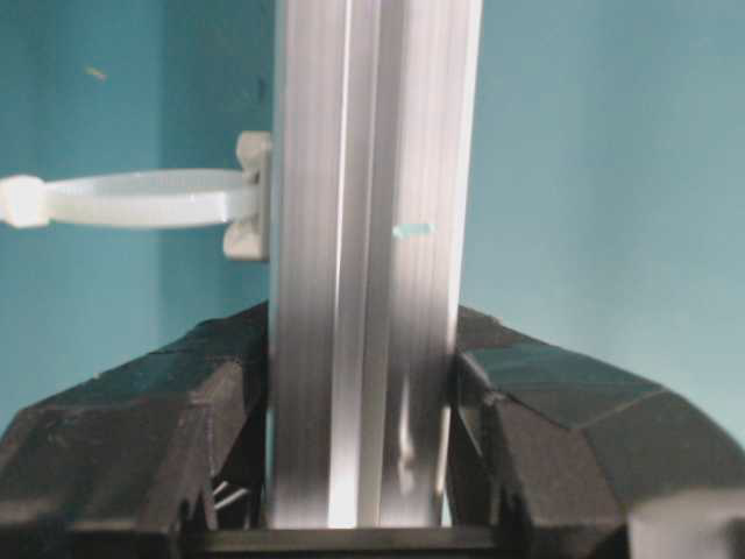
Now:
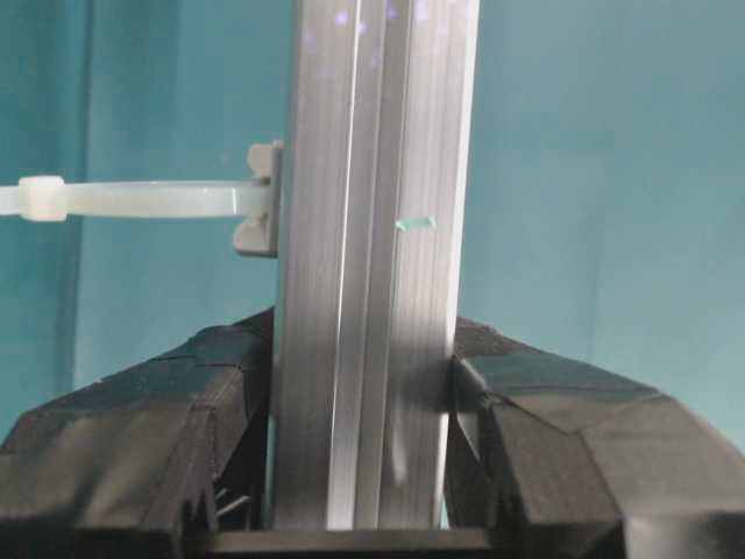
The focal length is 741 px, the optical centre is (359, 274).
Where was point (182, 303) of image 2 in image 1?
[28, 313]
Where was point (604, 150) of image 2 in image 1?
out of view
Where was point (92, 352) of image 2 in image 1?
out of view
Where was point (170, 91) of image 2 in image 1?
out of view
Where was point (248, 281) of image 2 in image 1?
[151, 269]
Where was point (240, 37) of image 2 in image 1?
out of view
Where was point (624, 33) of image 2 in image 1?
out of view
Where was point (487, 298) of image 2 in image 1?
[611, 293]
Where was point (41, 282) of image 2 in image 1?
out of view
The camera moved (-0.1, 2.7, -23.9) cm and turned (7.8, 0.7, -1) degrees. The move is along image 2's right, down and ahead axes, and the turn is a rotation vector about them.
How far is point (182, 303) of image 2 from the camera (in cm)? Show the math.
Same point in image 1: (28, 313)
Lens distortion: small
Corrected for the turn = (28, 313) rotated by (-7.8, -0.7, 1) degrees = (10, 410)
Shift in x = 10 − 182 = -172 px
Pixels from centre = 10 − 359 = -349 px
Depth = (focal length × move right − pixels from centre × move ahead) ÷ shift = (741 × (-0.1) − (-349) × (-23.9)) ÷ (-172) = (-74.1 − 8341.1) ÷ (-172) = -8415.2 ÷ (-172) = 48.9 cm
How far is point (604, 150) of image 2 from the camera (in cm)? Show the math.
Same point in image 1: out of view, so can't triangulate
Estimated depth ≈ 48.6 cm
